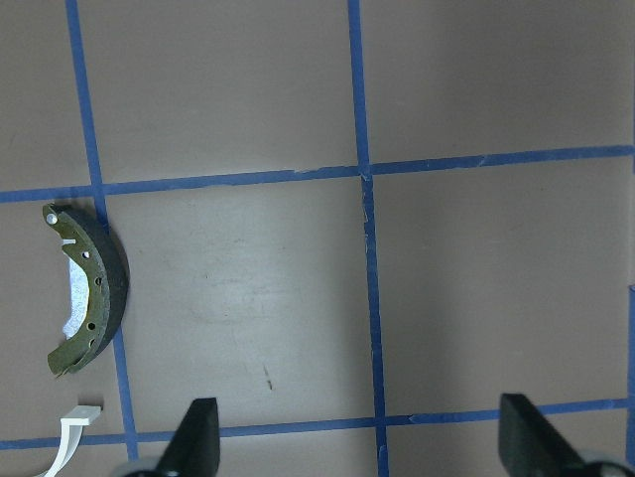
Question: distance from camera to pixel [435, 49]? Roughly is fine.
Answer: 16 inches

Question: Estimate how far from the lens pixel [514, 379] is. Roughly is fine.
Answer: 17 inches

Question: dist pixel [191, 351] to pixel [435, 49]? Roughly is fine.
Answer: 14 inches

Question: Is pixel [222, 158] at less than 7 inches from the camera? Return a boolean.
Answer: False

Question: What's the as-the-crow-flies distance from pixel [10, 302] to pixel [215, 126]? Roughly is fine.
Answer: 10 inches

